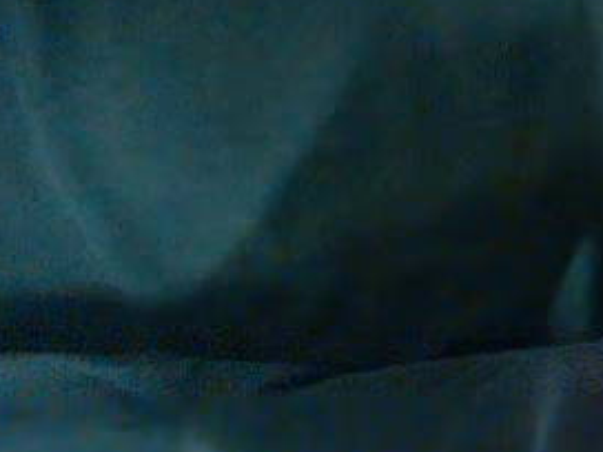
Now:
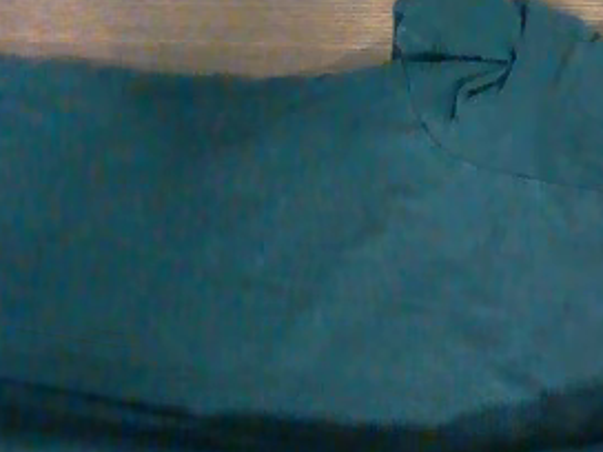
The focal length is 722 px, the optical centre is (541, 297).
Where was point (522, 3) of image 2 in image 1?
out of view
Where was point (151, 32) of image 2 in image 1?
out of view
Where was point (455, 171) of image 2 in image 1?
out of view
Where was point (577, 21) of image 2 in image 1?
out of view
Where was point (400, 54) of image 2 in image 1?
out of view
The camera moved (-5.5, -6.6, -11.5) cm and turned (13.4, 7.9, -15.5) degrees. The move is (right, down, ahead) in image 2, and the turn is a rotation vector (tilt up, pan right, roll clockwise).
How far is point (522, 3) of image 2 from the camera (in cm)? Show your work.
In image 1: out of view, so can't triangulate
Depth ≈ 35.3 cm
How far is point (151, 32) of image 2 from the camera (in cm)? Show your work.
In image 1: out of view, so can't triangulate
Depth ≈ 40.9 cm
